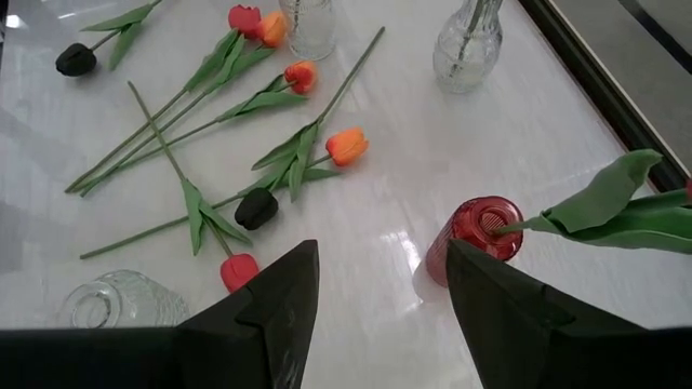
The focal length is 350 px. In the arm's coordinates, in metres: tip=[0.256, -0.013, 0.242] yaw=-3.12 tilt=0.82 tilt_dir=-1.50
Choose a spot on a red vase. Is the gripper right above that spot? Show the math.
Red vase: at (483, 214)
Spot straight below the gripper: (377, 332)
Gap right in the picture: about 0.074 m
Gap up in the picture: about 0.065 m
Picture right, in the arm's axes = (cos(yaw), sin(yaw)) = (cos(-3.12), sin(-3.12)) = (-1.000, -0.022)
Picture up, in the arm's axes = (-sin(yaw), cos(yaw)) = (0.022, -1.000)
Move = gap right * picture right + gap up * picture up = 0.074 * (-1.000, -0.022) + 0.065 * (0.022, -1.000) = (-0.073, -0.067) m
New position = tip + move = (0.256, -0.013) + (-0.073, -0.067) = (0.183, -0.080) m
Distance to move = sqrt((-0.073)^2 + (-0.067)^2) = 0.099 m
Lined up (within 0.02 m)? 0.099 >= 0.02, so no
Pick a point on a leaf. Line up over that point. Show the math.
Leaf: at (193, 198)
Spot straight below the gripper: (377, 332)
Gap right in the picture: about -0.191 m
Gap up in the picture: about 0.131 m
Picture right, in the arm's axes = (cos(yaw), sin(yaw)) = (cos(-3.12), sin(-3.12)) = (-1.000, -0.022)
Picture up, in the arm's axes = (-sin(yaw), cos(yaw)) = (0.022, -1.000)
Move = gap right * picture right + gap up * picture up = -0.191 * (-1.000, -0.022) + 0.131 * (0.022, -1.000) = (0.194, -0.127) m
New position = tip + move = (0.256, -0.013) + (0.194, -0.127) = (0.450, -0.140) m
Distance to move = sqrt(0.194^2 + (-0.127)^2) = 0.232 m
Lined up before moving (within 0.02 m)? 0.232 >= 0.02, so no
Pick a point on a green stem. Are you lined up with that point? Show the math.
Green stem: at (181, 93)
Spot straight below the gripper: (377, 332)
Gap right in the picture: about -0.241 m
Gap up in the picture: about 0.281 m
Picture right, in the arm's axes = (cos(yaw), sin(yaw)) = (cos(-3.12), sin(-3.12)) = (-1.000, -0.022)
Picture up, in the arm's axes = (-sin(yaw), cos(yaw)) = (0.022, -1.000)
Move = gap right * picture right + gap up * picture up = -0.241 * (-1.000, -0.022) + 0.281 * (0.022, -1.000) = (0.247, -0.276) m
New position = tip + move = (0.256, -0.013) + (0.247, -0.276) = (0.503, -0.289) m
Distance to move = sqrt(0.247^2 + (-0.276)^2) = 0.370 m
Lined up (within 0.02 m)? 0.370 >= 0.02, so no
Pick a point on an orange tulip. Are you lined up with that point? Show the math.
Orange tulip: at (347, 145)
Spot straight below the gripper: (377, 332)
Gap right in the picture: about -0.027 m
Gap up in the picture: about 0.184 m
Picture right, in the arm's axes = (cos(yaw), sin(yaw)) = (cos(-3.12), sin(-3.12)) = (-1.000, -0.022)
Picture up, in the arm's axes = (-sin(yaw), cos(yaw)) = (0.022, -1.000)
Move = gap right * picture right + gap up * picture up = -0.027 * (-1.000, -0.022) + 0.184 * (0.022, -1.000) = (0.031, -0.183) m
New position = tip + move = (0.256, -0.013) + (0.031, -0.183) = (0.287, -0.196) m
Distance to move = sqrt(0.031^2 + (-0.183)^2) = 0.186 m
Lined up (within 0.02 m)? 0.186 >= 0.02, so no
